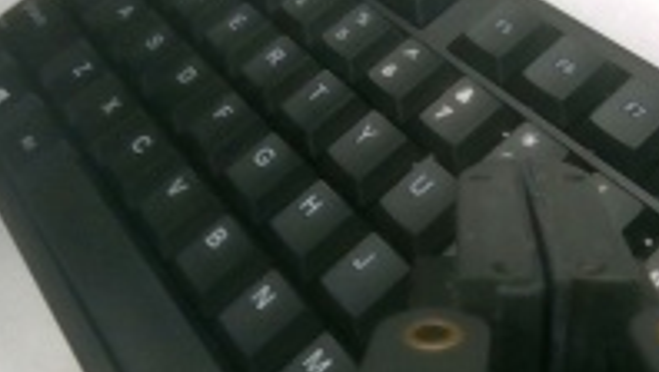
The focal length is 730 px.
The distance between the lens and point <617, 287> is 2.9 inches.
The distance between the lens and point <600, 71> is 5.6 inches.
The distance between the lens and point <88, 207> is 7.0 inches.
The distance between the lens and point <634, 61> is 5.6 inches.
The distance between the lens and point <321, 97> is 6.5 inches.
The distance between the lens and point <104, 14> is 8.5 inches.
